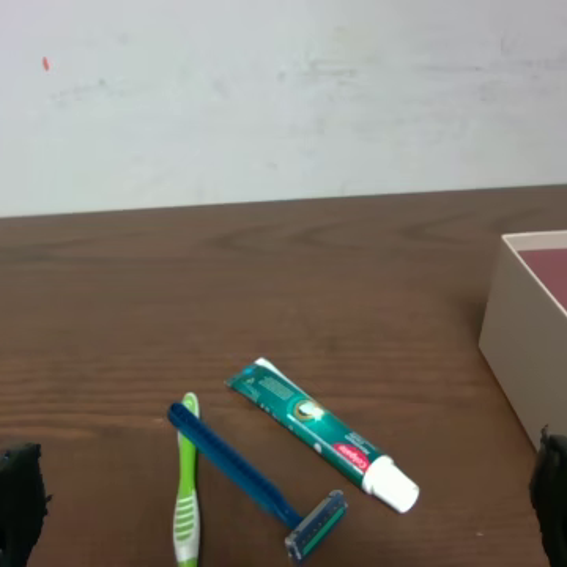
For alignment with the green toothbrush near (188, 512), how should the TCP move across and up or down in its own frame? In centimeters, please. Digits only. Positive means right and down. -4.4, 14.0
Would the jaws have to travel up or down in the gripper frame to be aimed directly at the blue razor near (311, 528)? down
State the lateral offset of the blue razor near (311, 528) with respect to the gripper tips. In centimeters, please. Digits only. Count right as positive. 1.7
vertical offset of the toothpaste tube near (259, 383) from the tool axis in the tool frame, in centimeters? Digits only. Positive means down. 13.2
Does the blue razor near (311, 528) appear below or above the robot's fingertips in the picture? below
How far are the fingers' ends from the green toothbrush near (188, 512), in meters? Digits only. 0.180
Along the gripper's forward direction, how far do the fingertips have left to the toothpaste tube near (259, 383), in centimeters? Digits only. 19.9
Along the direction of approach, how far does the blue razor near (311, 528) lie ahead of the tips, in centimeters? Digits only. 9.9
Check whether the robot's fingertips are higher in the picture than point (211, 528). yes
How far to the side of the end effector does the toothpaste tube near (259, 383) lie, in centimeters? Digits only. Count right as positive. -1.2
